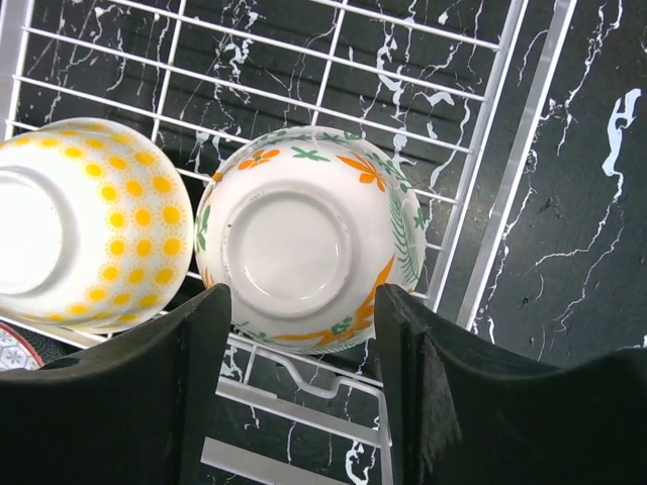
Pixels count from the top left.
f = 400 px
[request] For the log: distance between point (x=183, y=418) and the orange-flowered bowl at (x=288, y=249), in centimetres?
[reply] 7.9 centimetres
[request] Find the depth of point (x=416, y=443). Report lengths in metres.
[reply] 0.101 metres
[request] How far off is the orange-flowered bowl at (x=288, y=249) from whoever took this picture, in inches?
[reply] 6.4 inches
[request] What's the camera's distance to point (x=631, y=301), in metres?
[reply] 0.244 metres
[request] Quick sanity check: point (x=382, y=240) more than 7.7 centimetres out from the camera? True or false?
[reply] True
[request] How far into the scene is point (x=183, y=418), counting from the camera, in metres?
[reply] 0.100 metres
